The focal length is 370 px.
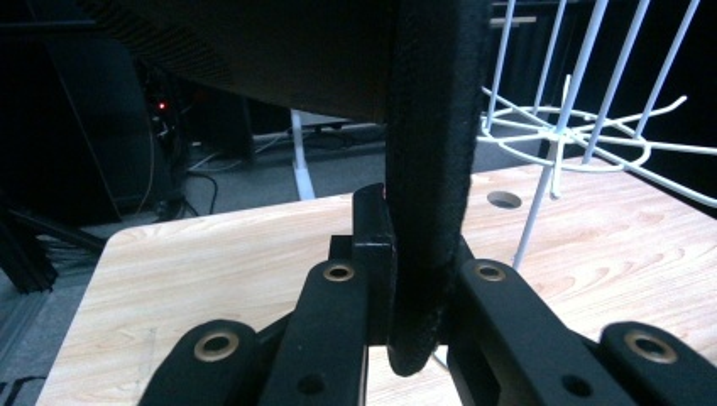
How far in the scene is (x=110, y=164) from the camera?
1.292 meters

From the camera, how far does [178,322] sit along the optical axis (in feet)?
1.171

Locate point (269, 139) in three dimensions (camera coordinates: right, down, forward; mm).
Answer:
(-486, -351, 2049)

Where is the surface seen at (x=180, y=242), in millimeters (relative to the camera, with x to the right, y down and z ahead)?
(-223, 51, 460)

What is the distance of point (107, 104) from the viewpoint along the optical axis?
1.202 m

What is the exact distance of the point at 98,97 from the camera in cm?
118.6

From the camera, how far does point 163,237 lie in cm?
46.9

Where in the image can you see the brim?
(428, 170)

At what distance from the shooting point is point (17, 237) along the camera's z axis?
1.061m

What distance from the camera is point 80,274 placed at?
1211 mm

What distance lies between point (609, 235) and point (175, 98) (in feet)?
5.894

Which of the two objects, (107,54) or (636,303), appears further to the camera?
(107,54)

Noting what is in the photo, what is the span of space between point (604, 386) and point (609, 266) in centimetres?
45.8

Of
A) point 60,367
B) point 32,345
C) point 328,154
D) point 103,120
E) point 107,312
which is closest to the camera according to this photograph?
point 60,367

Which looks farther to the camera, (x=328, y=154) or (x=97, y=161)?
(x=328, y=154)

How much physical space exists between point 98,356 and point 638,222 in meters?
0.647

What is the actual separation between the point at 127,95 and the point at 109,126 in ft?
0.420

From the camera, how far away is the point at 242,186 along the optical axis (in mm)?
1686
